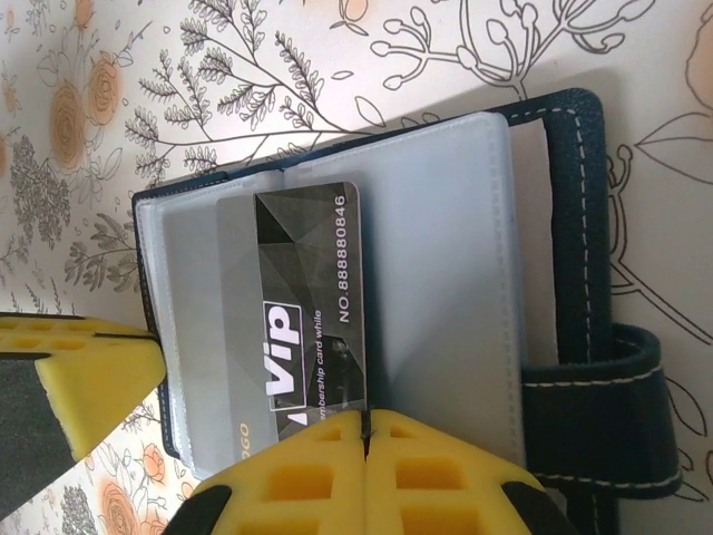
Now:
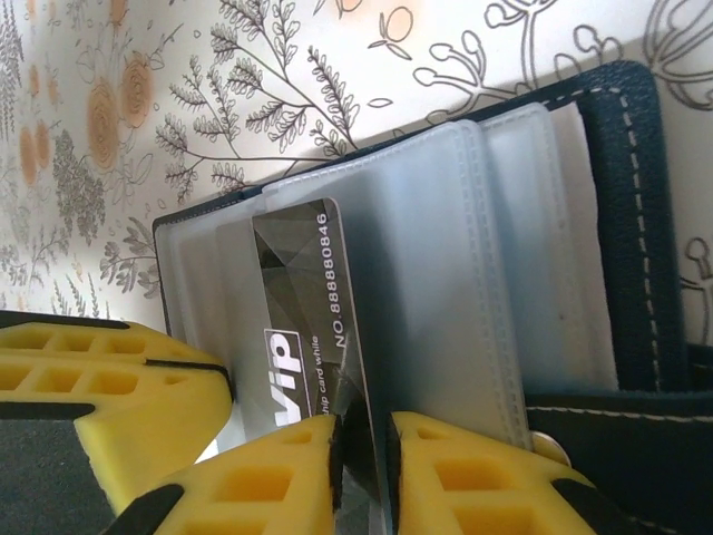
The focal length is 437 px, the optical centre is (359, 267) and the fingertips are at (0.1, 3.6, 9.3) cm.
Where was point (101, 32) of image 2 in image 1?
[65, 36]
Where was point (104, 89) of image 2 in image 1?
[68, 91]
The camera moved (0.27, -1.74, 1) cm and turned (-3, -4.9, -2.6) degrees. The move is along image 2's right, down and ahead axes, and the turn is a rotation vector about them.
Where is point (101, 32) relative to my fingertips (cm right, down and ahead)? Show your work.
Same point in image 1: (65, 36)
Lens distortion: small
With the camera's turn undone = (65, 36) rotated by (3, 4.9, 2.6) degrees = (120, 7)
Disparity in y = 7 − 32 = -25 px
Pixels from centre = 7 − 267 = -260 px
Depth = (focal length × move down − pixels from centre × move ahead) ÷ disparity = (437 × (-1.74) − (-260) × 1) ÷ (-25) = (-760.38 − (-260)) ÷ (-25) = -500.38 ÷ (-25) = 20.0 cm
Right of the camera ≈ -12.0 cm
Down from the camera ≈ -10.9 cm
Offset = (right, down, depth) − fingertips = (-12.0, -10.9, 20.0) − (0.1, 3.6, 9.3) = (-12.1, -14.5, 10.7) cm
Between the fingers? no
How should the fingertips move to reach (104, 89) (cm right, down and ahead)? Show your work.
Same point in image 1: (68, 91)
Lens distortion: small
With the camera's turn undone = (68, 91) rotated by (3, 4.9, 2.6) degrees = (122, 62)
Disparity in y = 62 − 89 = -27 px
Pixels from centre = 62 − 267 = -205 px
Depth = (focal length × move down − pixels from centre × move ahead) ÷ disparity = (437 × (-1.74) − (-205) × 1) ÷ (-27) = (-760.38 − (-205)) ÷ (-27) = -555.38 ÷ (-27) = 20.6 cm
Right of the camera ≈ -12.2 cm
Down from the camera ≈ -8.5 cm
Offset = (right, down, depth) − fingertips = (-12.2, -8.5, 20.6) − (0.1, 3.6, 9.3) = (-12.3, -12.1, 11.3) cm
Between the fingers? no
